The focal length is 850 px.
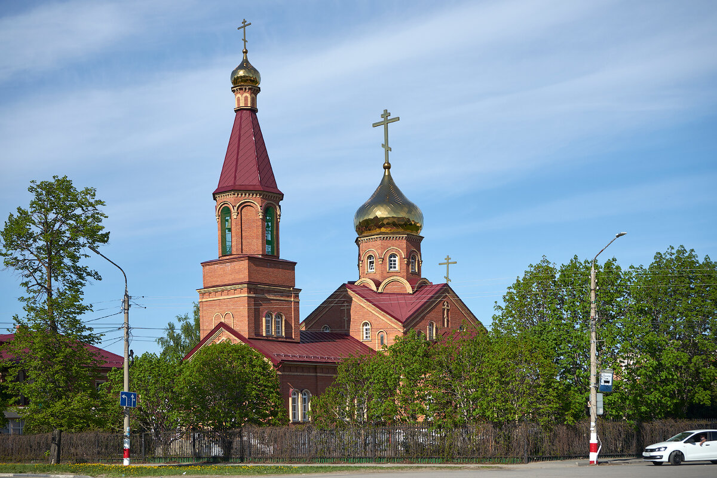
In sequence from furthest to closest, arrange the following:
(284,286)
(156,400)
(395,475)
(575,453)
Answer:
1. (284,286)
2. (156,400)
3. (575,453)
4. (395,475)

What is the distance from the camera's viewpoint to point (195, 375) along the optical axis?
36844 mm

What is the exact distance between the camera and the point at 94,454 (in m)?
35.8

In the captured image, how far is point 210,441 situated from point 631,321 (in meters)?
18.3

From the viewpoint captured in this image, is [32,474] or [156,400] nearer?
[32,474]

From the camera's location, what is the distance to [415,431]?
31266 mm

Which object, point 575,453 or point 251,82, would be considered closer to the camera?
point 575,453

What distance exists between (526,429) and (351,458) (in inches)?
261

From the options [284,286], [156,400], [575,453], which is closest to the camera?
[575,453]

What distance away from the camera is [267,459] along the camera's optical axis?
110ft

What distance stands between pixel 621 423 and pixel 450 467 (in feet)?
25.9

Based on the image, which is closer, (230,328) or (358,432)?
(358,432)

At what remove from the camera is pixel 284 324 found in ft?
145

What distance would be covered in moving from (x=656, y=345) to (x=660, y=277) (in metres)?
9.08

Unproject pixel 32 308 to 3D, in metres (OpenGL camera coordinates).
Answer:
(-12.81, -2.74, -33.41)

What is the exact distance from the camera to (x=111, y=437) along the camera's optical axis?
36.0 meters

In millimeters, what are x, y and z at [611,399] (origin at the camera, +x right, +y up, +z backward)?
(10556, -6693, -35469)

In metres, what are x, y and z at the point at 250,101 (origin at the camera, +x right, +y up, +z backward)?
(-5.77, 7.33, -45.25)

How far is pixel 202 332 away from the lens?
1713 inches

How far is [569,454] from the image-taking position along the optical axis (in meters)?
30.5

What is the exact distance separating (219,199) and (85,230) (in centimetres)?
1079

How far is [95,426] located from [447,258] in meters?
24.4

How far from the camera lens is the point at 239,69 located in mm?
44906
